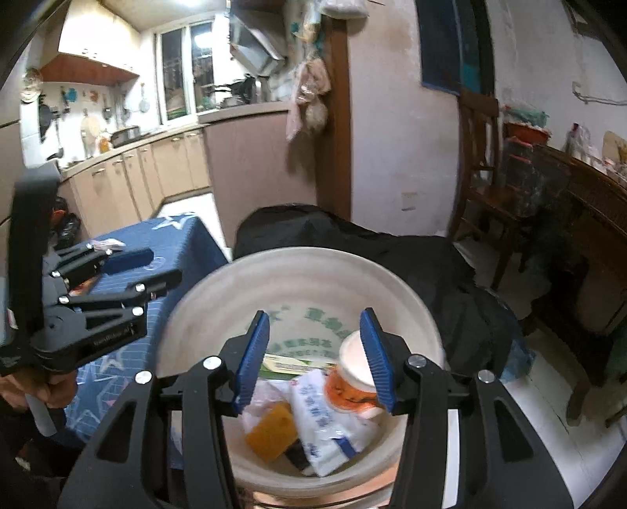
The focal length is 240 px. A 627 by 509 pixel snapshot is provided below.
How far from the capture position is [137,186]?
1.571m

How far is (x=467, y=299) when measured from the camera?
0.688 m

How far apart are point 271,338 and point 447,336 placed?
0.554m

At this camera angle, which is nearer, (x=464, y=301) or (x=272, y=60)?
(x=464, y=301)

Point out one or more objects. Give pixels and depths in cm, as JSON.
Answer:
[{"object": "yellow-orange pack", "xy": [270, 431], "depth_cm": 25.5}, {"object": "white bucket", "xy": [251, 282], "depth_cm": 28.1}, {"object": "white printed packet", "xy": [325, 423], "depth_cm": 22.3}, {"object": "orange paper cup", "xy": [349, 380], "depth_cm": 19.5}, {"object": "green-and-white wrapper", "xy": [290, 364], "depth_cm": 30.5}]

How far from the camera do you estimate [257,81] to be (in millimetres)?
1060

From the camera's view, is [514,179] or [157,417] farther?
[514,179]

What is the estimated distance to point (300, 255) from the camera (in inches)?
10.96

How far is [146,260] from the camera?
7.39 inches

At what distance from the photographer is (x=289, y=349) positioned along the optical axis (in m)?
0.371

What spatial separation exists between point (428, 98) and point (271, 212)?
87.8 cm

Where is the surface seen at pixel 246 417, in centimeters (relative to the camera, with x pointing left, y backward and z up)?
(9.9, -28.1, -22.8)

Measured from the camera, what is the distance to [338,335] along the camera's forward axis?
34.0cm

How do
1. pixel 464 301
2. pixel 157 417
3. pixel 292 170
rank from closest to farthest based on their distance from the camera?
pixel 157 417 < pixel 464 301 < pixel 292 170

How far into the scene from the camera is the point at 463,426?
0.055 m

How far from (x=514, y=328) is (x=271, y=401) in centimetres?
77.3

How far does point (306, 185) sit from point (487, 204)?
0.895 meters

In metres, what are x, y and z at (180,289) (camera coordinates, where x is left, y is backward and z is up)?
(0.229, -0.360, -0.052)
